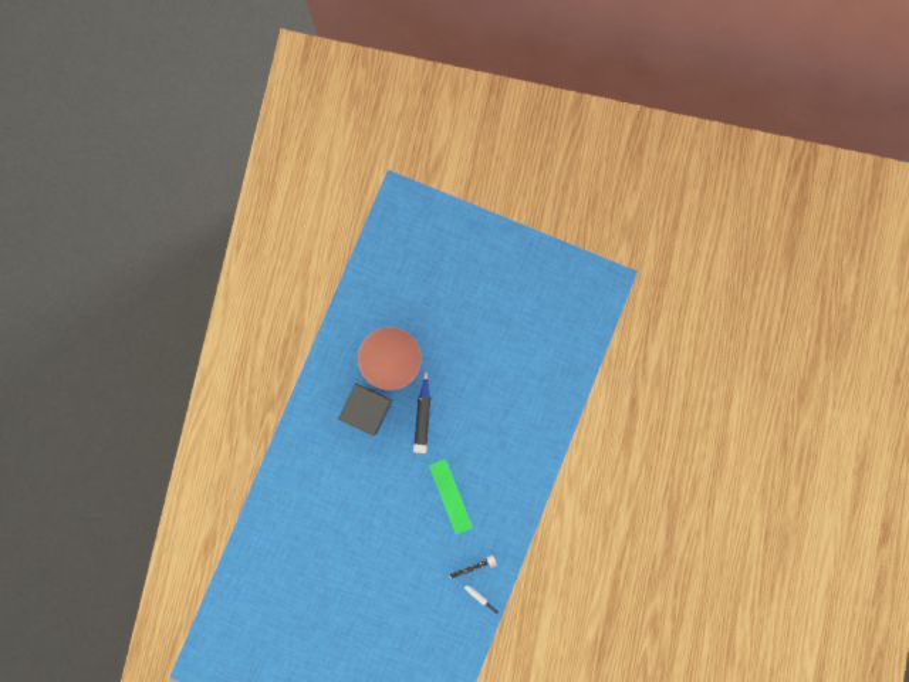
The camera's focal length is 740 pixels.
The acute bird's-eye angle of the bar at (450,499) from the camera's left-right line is 68°.
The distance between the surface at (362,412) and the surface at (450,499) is 145 mm.
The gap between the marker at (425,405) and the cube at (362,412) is 29 mm.
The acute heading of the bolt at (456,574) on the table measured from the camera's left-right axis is 21°.
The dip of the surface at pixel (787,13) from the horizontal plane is 90°.
